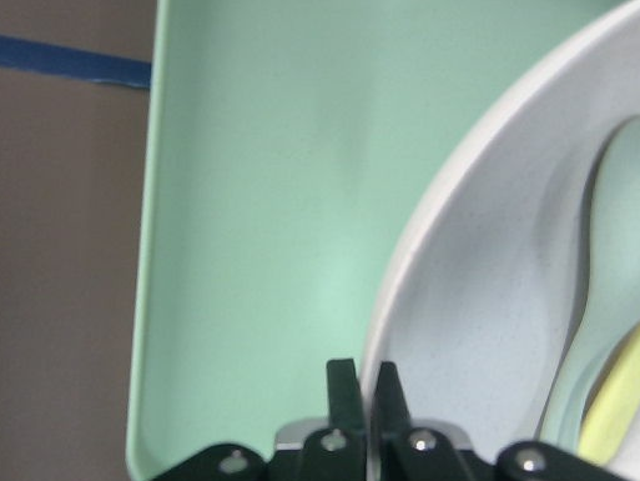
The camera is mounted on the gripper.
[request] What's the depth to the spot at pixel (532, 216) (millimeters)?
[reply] I'd estimate 168 mm.
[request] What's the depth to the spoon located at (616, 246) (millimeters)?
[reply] I'd estimate 180 mm.
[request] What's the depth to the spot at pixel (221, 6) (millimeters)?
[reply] I'd estimate 224 mm.
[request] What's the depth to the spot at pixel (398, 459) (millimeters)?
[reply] I'd estimate 109 mm.
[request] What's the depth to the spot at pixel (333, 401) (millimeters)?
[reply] I'd estimate 132 mm.
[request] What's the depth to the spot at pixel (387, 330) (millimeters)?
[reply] I'd estimate 137 mm.
